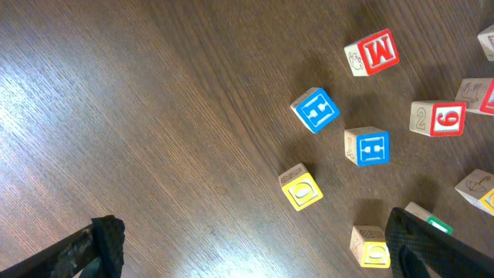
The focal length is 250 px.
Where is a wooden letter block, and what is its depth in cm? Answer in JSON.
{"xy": [438, 115], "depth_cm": 22.4}
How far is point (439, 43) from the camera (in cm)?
24.1
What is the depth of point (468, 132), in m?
0.258
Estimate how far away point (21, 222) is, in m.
0.288
